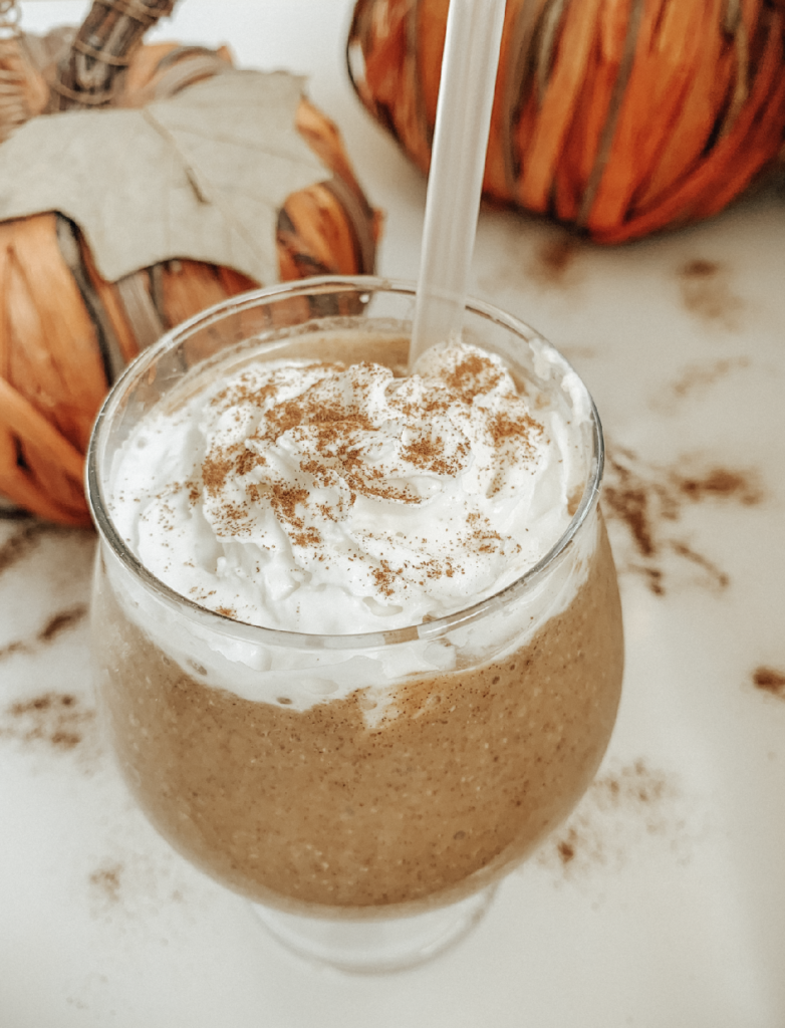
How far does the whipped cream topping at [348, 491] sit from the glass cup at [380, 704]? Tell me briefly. It's about 3.2 cm.
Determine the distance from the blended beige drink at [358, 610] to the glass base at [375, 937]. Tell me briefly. About 10.2 cm, straight-line.
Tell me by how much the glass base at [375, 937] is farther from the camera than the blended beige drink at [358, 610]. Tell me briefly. It's 7.6 cm deeper.
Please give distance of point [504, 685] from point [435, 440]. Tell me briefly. Approximately 3.9 cm.
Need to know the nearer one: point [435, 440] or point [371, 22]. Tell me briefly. The nearer one is point [435, 440].
